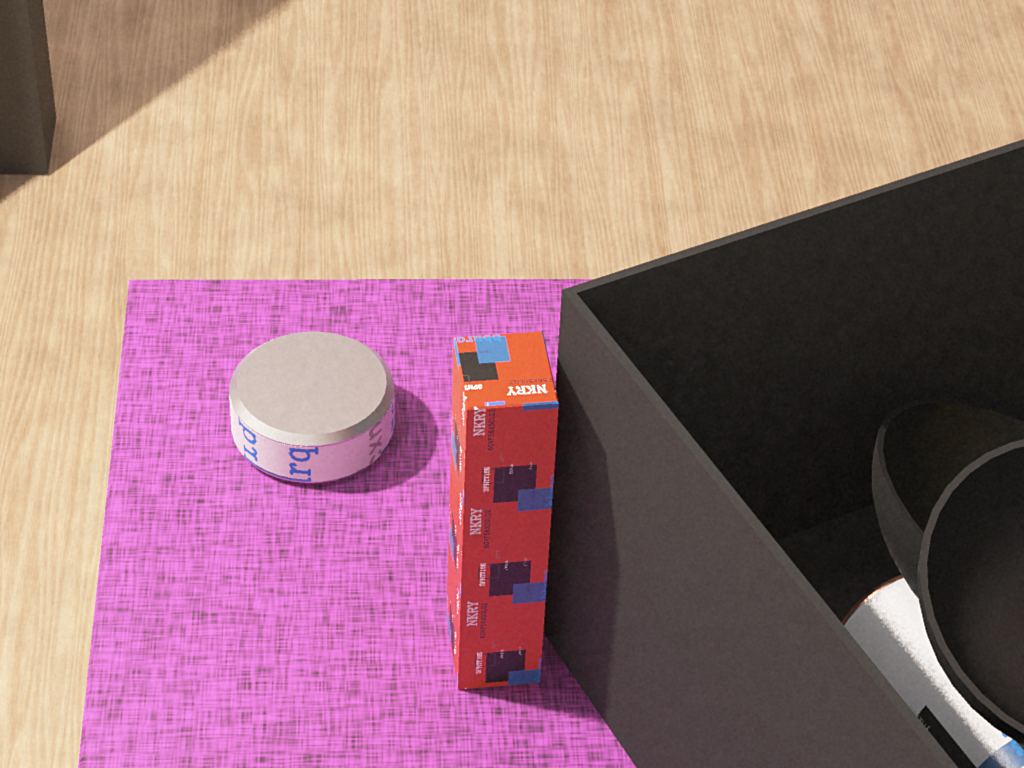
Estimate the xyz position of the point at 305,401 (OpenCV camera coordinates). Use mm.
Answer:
(-106, 9, 1254)

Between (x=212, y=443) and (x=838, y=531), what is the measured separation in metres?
0.33

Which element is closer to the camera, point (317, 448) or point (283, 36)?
point (317, 448)

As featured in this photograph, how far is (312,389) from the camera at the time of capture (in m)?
1.26

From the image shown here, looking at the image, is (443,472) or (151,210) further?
(151,210)

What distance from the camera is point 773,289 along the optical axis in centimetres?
110.6

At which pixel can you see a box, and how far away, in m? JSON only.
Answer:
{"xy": [500, 506], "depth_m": 1.081}

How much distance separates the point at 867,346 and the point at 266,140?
5.069 feet

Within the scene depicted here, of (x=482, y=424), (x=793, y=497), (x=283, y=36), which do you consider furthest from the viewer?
(x=283, y=36)

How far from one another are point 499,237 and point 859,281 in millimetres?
1411

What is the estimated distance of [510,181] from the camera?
8.518ft

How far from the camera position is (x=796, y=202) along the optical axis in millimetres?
2588

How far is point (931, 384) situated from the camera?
1216mm

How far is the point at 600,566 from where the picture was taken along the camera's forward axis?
1.10 m

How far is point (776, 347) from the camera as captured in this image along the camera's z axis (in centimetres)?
113.5

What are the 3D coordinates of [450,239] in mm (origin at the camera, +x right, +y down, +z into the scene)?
(-63, -149, 2525)

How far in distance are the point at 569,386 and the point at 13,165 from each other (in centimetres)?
160.6

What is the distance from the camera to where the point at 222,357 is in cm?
132.7
